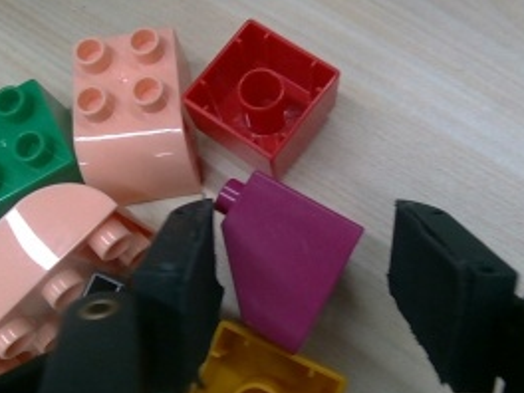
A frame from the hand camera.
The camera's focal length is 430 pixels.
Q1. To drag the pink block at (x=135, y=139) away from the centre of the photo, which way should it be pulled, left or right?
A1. left

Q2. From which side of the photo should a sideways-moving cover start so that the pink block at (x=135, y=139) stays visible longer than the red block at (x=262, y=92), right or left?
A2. right

